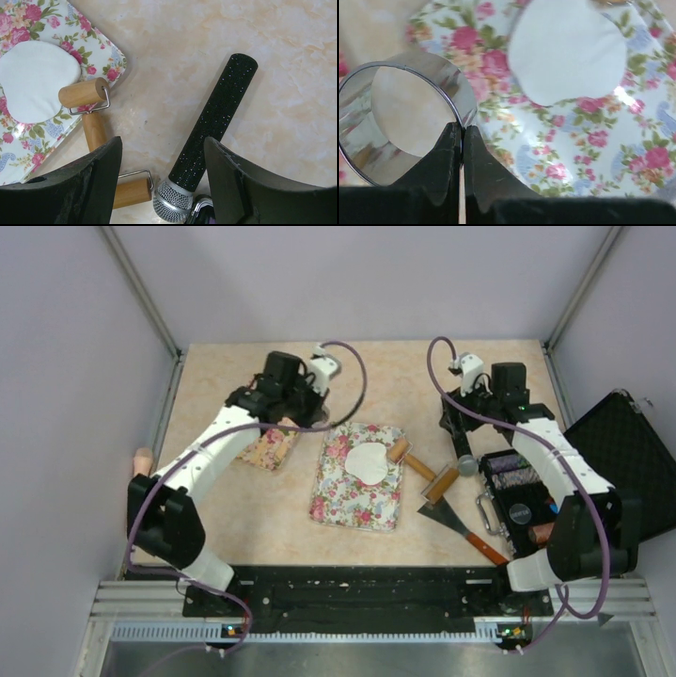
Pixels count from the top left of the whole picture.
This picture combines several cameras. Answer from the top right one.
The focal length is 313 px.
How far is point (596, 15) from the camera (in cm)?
30.5
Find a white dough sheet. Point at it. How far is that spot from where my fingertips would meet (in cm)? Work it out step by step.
Where the fingertips would meet: pixel (461, 134), depth ~ 14.9 cm
White dough sheet: pixel (566, 50), depth ~ 30.4 cm
Forward = object depth - fingertip depth = 30.4 - 14.9 = 15.5 cm
Right of the fingertips ~ 10.2 cm
Down from the fingertips ~ -6.1 cm
Total distance = sqrt(forward**2 + right**2 + down**2) = sqrt(15.5**2 + 10.2**2 + (-6.1)**2) = 19.5 cm
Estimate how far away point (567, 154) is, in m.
0.316
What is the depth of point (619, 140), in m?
0.314
